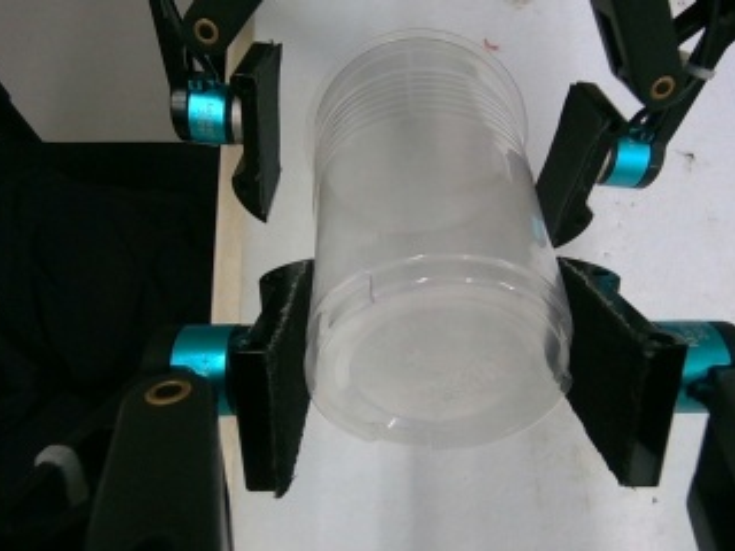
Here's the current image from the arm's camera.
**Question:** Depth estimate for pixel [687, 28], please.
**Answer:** Maybe 4.5 inches.

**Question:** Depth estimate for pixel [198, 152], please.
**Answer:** Maybe 19.3 inches.

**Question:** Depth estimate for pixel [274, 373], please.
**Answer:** Maybe 3.1 inches.

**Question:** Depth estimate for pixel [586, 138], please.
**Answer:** Maybe 5.2 inches.

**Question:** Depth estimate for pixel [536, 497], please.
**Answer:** Maybe 9.2 inches.

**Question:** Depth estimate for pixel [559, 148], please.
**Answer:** Maybe 5.8 inches.

